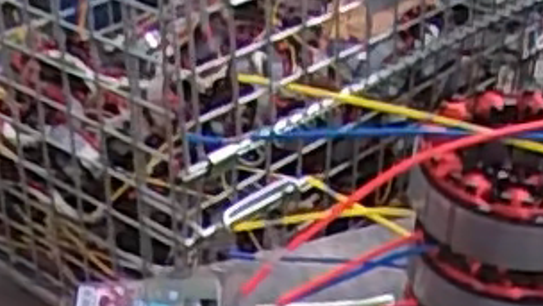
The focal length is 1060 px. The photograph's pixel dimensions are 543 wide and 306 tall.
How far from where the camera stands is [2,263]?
1.32 m

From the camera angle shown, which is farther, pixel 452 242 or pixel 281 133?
pixel 281 133

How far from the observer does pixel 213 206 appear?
1079 millimetres

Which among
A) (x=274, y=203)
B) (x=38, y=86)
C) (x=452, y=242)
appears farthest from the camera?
(x=38, y=86)

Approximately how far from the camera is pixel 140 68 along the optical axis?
1.44m

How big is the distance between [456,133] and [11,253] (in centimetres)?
97.1

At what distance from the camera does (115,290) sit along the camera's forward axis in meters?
0.49

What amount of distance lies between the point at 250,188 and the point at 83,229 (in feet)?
0.70

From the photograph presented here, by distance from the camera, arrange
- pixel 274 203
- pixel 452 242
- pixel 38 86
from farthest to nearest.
1. pixel 38 86
2. pixel 274 203
3. pixel 452 242

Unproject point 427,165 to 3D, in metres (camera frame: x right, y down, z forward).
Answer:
(0.059, 0.005, 0.399)

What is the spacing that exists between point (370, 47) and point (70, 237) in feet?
1.34

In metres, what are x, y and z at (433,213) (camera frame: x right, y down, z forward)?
(0.063, 0.023, 0.405)

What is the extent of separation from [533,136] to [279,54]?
114.0cm

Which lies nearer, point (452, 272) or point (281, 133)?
point (452, 272)

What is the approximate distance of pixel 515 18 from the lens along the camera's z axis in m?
1.41

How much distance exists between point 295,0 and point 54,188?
2.123 feet

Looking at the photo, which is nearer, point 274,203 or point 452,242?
point 452,242

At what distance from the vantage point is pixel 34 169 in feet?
3.95

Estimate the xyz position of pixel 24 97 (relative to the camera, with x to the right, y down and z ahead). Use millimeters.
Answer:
(-286, -63, 1245)

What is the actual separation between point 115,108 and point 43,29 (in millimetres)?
194

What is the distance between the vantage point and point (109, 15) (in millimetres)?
1584

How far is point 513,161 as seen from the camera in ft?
1.46

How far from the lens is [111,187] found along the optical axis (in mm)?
1123
